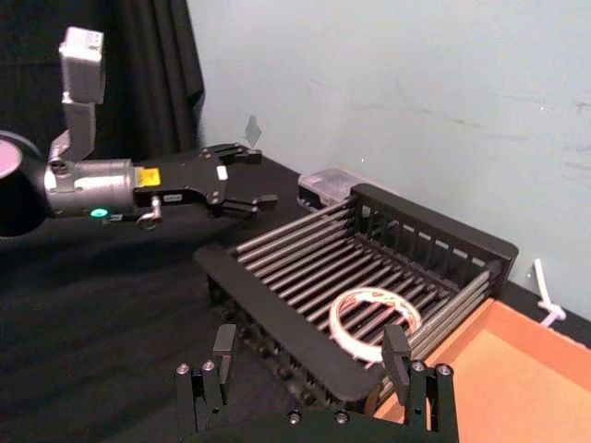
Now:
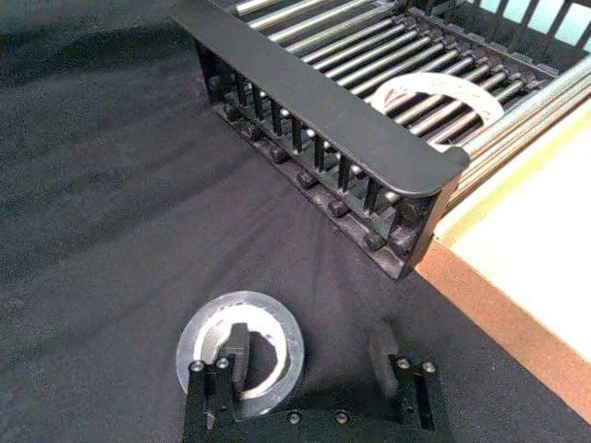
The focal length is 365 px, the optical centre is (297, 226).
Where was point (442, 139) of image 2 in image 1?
[382, 338]
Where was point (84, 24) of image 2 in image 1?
[114, 234]
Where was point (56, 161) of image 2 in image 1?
[87, 354]
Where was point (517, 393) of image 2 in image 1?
out of view
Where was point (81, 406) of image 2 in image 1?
out of view
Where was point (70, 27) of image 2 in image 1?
[103, 236]
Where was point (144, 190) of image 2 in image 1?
[158, 381]
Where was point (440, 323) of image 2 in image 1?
out of view
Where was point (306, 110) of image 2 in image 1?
[285, 338]
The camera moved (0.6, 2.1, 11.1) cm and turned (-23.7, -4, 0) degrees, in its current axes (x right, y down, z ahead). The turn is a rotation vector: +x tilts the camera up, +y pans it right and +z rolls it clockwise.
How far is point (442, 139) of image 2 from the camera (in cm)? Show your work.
In image 1: (382, 338)
Lens distortion: small
Without the rotation = (382, 338) rotated by (23.7, 4, 0) degrees = (406, 184)
Shift in y = 184 − 139 = 45 px
Pixels from centre = 184 − 226 = -42 px
Depth = (focal length × move down − pixels from centre × move ahead) ÷ shift = (365 × 2.1 − (-42) × 11.1) ÷ 45 = (766.5 − (-466.2)) ÷ 45 = 1232.7 ÷ 45 = 27.4 cm
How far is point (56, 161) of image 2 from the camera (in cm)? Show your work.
In image 1: (87, 354)
Lens distortion: small
Without the rotation = (87, 354) rotated by (23.7, 4, 0) degrees = (130, 196)
Shift in x = 130 − 56 = 74 px
Pixels from centre = 130 − 297 = -167 px
Depth = (focal length × move right − pixels from centre × move ahead) ÷ shift = (365 × 0.6 − (-167) × 11.1) ÷ 74 = (219 − (-1853.7)) ÷ 74 = 2072.7 ÷ 74 = 28.0 cm
